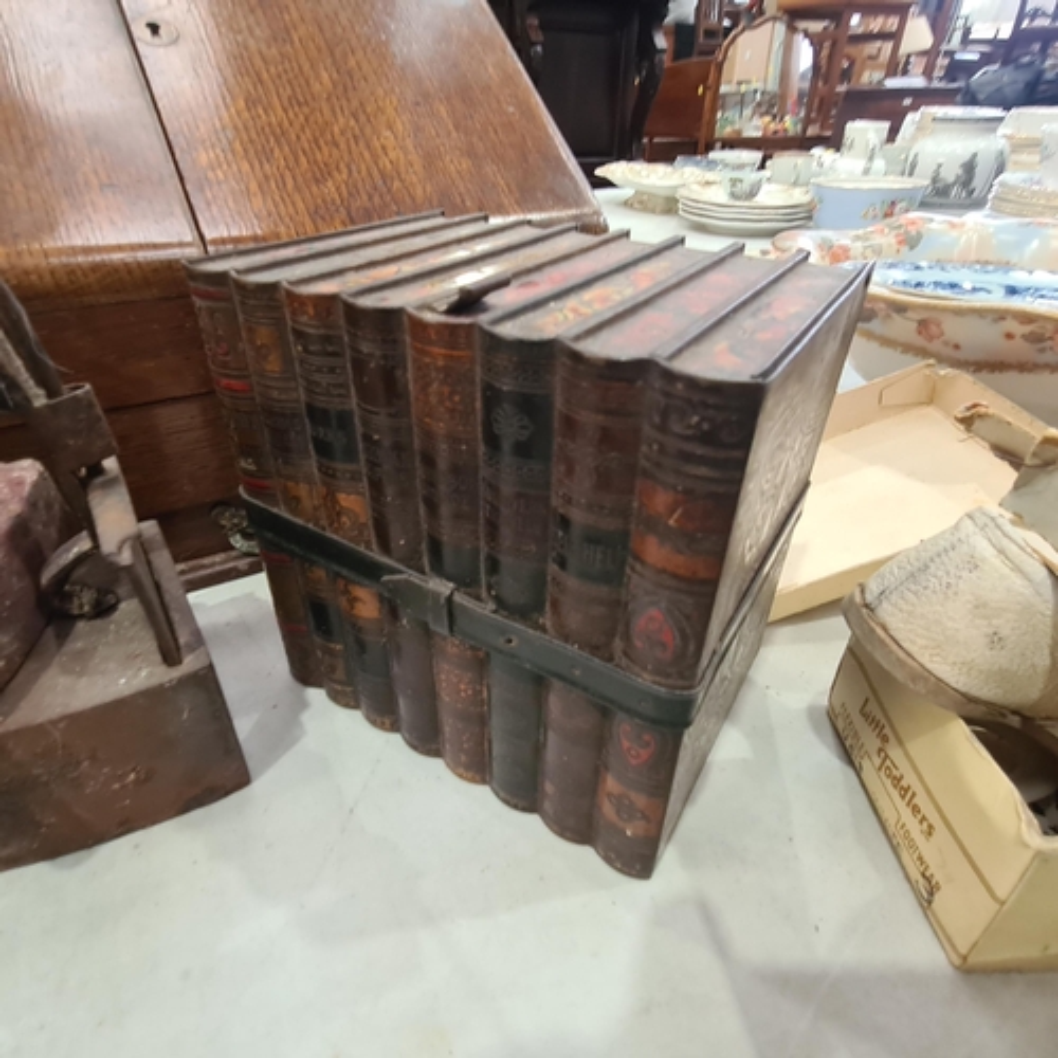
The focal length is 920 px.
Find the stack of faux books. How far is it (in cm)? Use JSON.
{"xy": [525, 487], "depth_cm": 26.0}
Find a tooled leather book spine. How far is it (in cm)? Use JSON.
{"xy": [587, 566], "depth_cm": 25.9}
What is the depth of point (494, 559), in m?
0.281
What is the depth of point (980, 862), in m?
0.267
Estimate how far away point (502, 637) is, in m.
0.290
